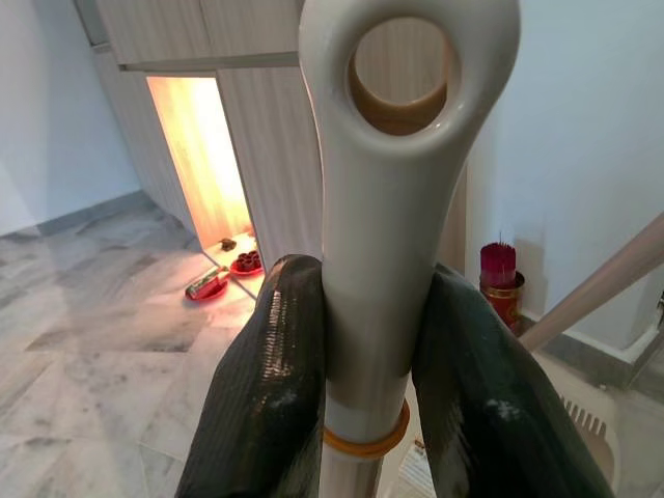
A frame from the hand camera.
Out of pixel [439, 306] and pixel [109, 387], which one is the farther away?

pixel [109, 387]

Which sits further from the lens, pixel [260, 204] or the broom handle seen at [390, 206]?

pixel [260, 204]

How far away from the viewer does pixel [339, 406] sit in millimetres? Digits only.

93

Nearer to camera: pixel [153, 448], or pixel [327, 174]?

pixel [327, 174]

